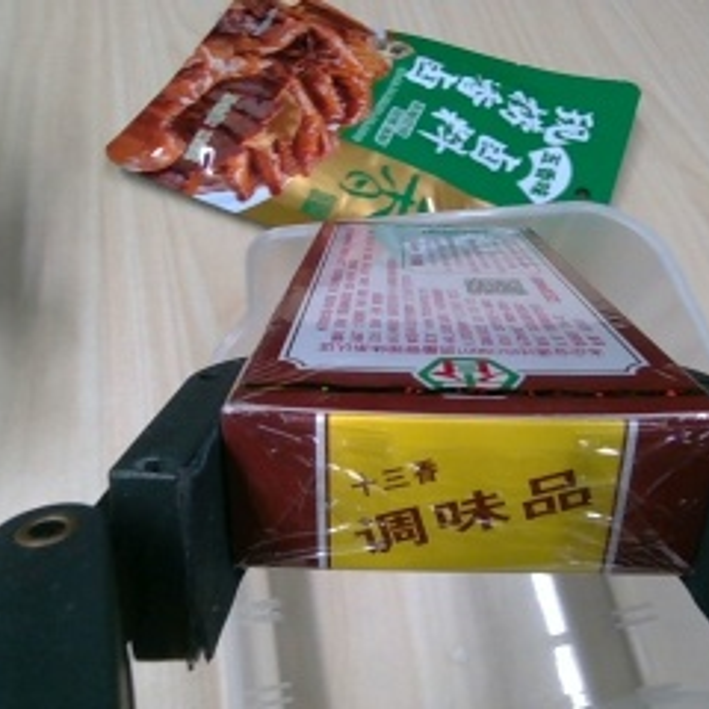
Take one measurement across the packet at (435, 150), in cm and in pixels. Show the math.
Actual size ≈ 22.9 cm
Endpoints: (171, 80), (610, 197)
Size in pixels = √((610 - 171)² + (197 - 80)²) = 454 px
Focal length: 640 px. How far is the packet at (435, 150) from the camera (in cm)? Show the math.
Distance = focal length · actual size / size in pixels = 640 · 22.9 / 454 = 32.3 cm
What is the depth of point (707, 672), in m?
0.194
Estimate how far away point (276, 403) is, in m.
0.074
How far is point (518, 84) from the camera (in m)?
0.349
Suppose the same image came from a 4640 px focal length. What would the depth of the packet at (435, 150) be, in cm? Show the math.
Distance = focal length · actual size / size in pixels = 4640 · 22.9 / 454 = 234.0 cm
